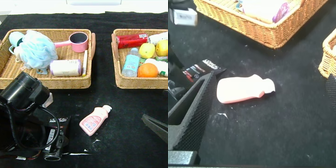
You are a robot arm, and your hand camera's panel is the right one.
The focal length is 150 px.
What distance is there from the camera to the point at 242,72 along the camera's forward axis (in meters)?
0.36

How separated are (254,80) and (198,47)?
23.7 cm

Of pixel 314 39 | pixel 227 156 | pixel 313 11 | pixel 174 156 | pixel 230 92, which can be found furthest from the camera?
pixel 313 11

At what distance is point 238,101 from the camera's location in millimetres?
319

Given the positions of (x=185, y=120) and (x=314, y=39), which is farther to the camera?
(x=314, y=39)

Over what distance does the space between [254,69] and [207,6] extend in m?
0.28

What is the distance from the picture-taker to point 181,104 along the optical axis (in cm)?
9.3

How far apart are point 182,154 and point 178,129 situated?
16 millimetres

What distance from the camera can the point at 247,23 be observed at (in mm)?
377

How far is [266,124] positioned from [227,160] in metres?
0.09

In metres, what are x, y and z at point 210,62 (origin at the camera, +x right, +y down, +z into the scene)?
(-0.107, -0.055, 0.398)

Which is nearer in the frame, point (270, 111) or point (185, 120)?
point (185, 120)

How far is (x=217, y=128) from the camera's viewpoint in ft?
0.98

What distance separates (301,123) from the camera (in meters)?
0.26

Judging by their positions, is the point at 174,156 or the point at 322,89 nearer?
the point at 174,156

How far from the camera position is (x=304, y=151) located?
238 millimetres

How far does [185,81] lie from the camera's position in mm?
316

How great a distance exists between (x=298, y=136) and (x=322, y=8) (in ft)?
1.16

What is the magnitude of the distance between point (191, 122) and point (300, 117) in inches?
8.77

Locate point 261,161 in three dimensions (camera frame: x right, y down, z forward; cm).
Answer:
(1.5, 12.8, 24.8)

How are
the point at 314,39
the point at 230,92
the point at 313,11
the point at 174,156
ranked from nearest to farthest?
the point at 174,156
the point at 230,92
the point at 314,39
the point at 313,11

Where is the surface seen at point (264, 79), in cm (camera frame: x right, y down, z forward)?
(2.6, -0.9, 30.8)

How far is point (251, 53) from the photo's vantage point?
15.14 inches
